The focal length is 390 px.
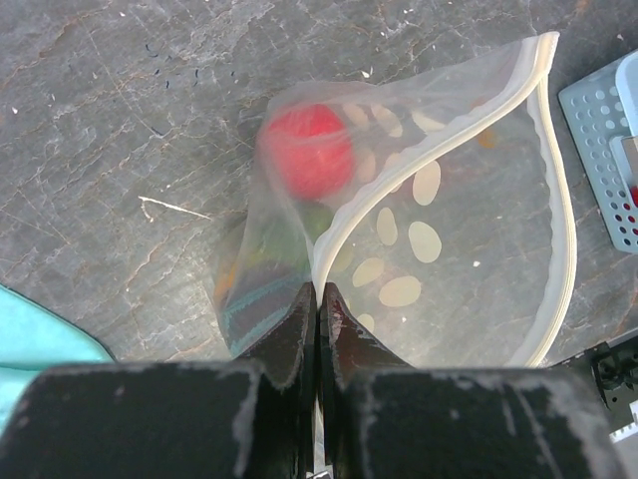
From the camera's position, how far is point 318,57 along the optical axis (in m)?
0.364

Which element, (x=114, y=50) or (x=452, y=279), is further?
(x=452, y=279)

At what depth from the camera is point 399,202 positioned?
38.9 centimetres

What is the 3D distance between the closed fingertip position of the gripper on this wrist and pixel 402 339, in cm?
27.9

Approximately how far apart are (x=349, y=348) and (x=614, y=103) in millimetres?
395

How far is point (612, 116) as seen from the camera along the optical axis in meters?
0.357

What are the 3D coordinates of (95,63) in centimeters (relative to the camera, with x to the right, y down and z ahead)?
(-20.0, -15.2, 33.4)

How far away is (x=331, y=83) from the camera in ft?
1.206

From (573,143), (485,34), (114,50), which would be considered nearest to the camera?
(114,50)

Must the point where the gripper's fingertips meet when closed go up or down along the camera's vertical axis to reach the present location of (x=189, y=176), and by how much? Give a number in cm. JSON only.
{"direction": "up", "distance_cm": 7.7}

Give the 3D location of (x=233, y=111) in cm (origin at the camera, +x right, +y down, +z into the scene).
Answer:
(-8.4, -11.7, 35.7)

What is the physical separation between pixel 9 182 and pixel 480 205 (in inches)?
17.43

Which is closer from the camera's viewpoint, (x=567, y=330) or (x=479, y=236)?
(x=479, y=236)

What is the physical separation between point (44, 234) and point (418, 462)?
406 millimetres

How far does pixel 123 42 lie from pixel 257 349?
356 millimetres

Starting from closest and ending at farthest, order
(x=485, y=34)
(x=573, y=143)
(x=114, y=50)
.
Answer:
(x=114, y=50) < (x=485, y=34) < (x=573, y=143)

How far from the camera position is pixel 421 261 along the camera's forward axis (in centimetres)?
40.0

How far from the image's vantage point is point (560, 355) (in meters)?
0.444

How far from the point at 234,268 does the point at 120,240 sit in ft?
0.349

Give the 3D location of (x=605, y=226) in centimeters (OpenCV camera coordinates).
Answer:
(31.8, -1.4, 43.7)

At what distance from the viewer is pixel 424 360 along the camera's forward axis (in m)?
0.407

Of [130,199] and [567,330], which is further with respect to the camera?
[567,330]

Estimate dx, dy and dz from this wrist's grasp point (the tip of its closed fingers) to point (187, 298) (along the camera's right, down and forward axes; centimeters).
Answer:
(-12.8, 3.8, 22.0)

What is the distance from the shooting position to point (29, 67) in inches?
12.85

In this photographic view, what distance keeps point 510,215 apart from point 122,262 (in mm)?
390

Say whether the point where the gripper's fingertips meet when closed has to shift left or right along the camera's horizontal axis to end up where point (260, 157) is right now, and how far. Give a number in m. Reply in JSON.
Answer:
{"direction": "left", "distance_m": 0.058}

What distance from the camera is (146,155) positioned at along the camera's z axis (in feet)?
1.144
